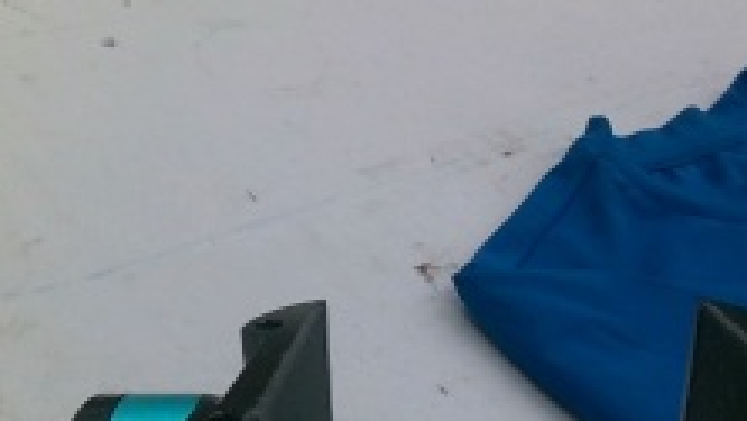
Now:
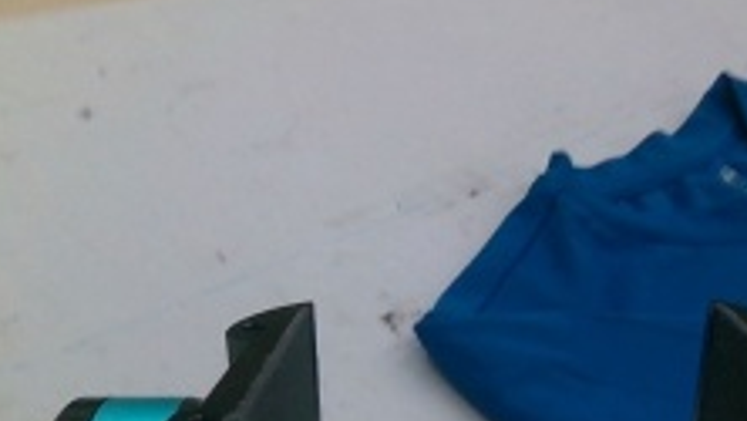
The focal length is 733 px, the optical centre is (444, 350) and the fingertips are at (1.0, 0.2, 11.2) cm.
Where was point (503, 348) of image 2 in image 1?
[542, 304]
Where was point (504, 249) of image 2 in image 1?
[542, 208]
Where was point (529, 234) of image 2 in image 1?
[567, 195]
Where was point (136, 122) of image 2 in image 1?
[162, 56]
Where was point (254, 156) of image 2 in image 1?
[284, 99]
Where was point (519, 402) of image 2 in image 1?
[558, 359]
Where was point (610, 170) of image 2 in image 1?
[644, 141]
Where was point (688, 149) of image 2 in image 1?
[722, 127]
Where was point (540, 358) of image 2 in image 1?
[580, 316]
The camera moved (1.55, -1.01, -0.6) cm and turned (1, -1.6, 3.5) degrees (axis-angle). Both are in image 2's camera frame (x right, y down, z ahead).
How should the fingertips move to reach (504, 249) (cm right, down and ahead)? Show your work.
Match in image 1: (542, 208)
Lens distortion: small
Without the rotation = (542, 208) rotated by (-1, 1.6, -3.5) degrees = (554, 214)
Disparity in x = 554 - 504 = 50 px
Pixels from centre = 554 - 444 = 110 px
Depth = (focal length × move right - pixels from centre × move ahead) / disparity = (733 × 1.55 - 110 × (-0.6)) / 50 = (1136.15 - (-66)) / 50 = 1202.15 / 50 = 24.0 cm
Right of the camera = (x - centre x) × depth / focal length = (504 - 444) × 24.0 / 733 = 2.0 cm
Down from the camera = (y - centre y) × depth / focal length = (249 - 350) × 24.0 / 733 = -3.3 cm
Offset = (right, down, depth) - fingertips = (2.0, -3.3, 24.0) - (1.0, 0.2, 11.2) = (1.0, -3.5, 12.8) cm
Is that point where the fingertips would close? no
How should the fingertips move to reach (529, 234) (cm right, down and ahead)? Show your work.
Match in image 1: (567, 195)
Lens distortion: small
Without the rotation = (567, 195) rotated by (-1, 1.6, -3.5) degrees = (578, 200)
Disparity in x = 578 - 529 = 49 px
Pixels from centre = 578 - 444 = 134 px
Depth = (focal length × move right - pixels from centre × move ahead) / disparity = (733 × 1.55 - 134 × (-0.6)) / 49 = (1136.15 - (-80.4)) / 49 = 1216.55 / 49 = 24.8 cm
Right of the camera = (x - centre x) × depth / focal length = (529 - 444) × 24.8 / 733 = 2.9 cm
Down from the camera = (y - centre y) × depth / focal length = (234 - 350) × 24.8 / 733 = -3.9 cm
Offset = (right, down, depth) - fingertips = (2.9, -3.9, 24.8) - (1.0, 0.2, 11.2) = (1.9, -4.1, 13.6) cm
Is that point where the fingertips would close? no
